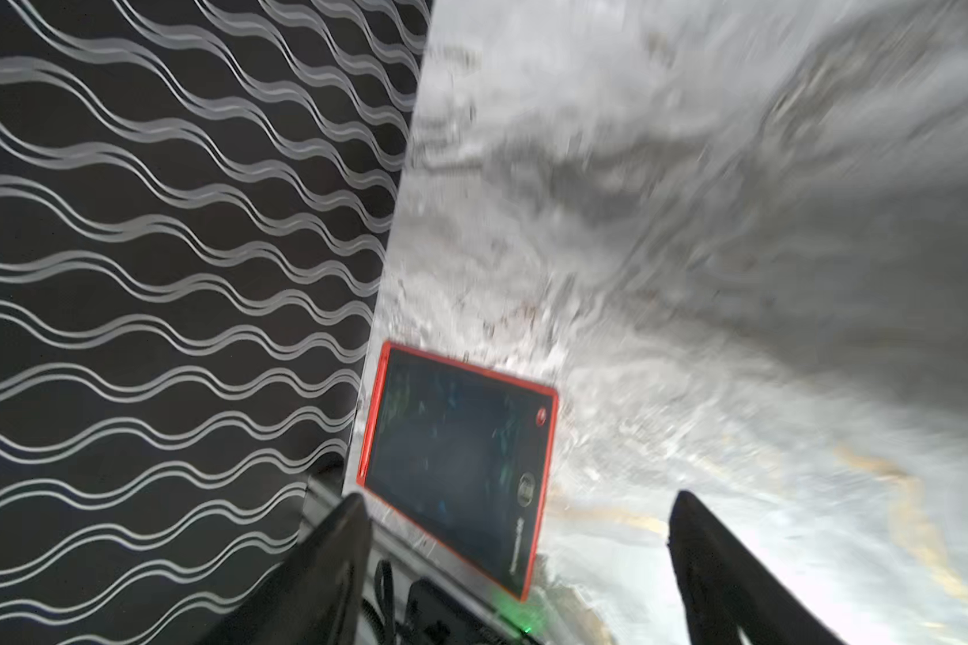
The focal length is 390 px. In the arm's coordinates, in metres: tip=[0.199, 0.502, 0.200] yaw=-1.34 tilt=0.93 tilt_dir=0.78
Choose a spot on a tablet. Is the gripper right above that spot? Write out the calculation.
Tablet: pixel (459, 425)
Spot straight below the gripper: (694, 463)
Gap right in the image ≈ -0.197 m
Gap up in the image ≈ 0.019 m
Image right, in the arm's axes = (cos(yaw), sin(yaw)) = (cos(-1.34), sin(-1.34)) = (0.229, -0.973)
Image up, in the arm's axes = (-sin(yaw), cos(yaw)) = (0.973, 0.229)
Move = gap right · image right + gap up · image up = -0.197 · (0.229, -0.973) + 0.019 · (0.973, 0.229) = (-0.027, 0.196) m
Goal = tip + move = (0.199, 0.502) + (-0.027, 0.196) = (0.172, 0.698) m
Distance to move = √((-0.027)² + 0.196²) = 0.198 m
Lined up (within 0.02 m)? 0.198 ≥ 0.02, so no
